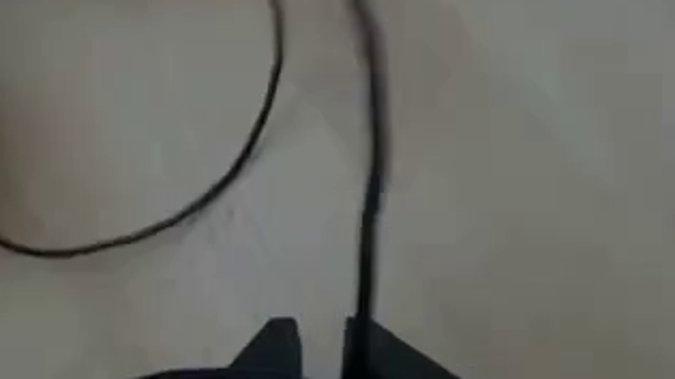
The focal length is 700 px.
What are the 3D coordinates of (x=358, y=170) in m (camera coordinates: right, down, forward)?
(0.005, -0.005, 0.184)

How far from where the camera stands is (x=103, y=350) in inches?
7.17

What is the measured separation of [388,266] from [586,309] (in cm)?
4.7

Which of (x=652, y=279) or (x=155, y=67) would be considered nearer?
(x=652, y=279)

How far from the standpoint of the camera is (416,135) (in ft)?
0.60

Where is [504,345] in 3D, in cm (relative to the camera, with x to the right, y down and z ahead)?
(3.9, 3.7, 17.1)

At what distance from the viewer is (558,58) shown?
18.3 cm

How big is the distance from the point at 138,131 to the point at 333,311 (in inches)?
2.93

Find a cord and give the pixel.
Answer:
(363, 315)

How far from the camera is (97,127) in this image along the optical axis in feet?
0.64

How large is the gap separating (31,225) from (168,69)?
0.06 meters

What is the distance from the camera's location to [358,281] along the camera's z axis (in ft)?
0.58

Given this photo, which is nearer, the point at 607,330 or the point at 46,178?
the point at 607,330

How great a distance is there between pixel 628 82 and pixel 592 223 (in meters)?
0.04

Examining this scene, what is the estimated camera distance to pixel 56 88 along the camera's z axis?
0.20 metres

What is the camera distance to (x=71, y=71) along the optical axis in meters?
0.20

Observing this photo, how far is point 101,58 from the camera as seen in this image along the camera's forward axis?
0.20 metres
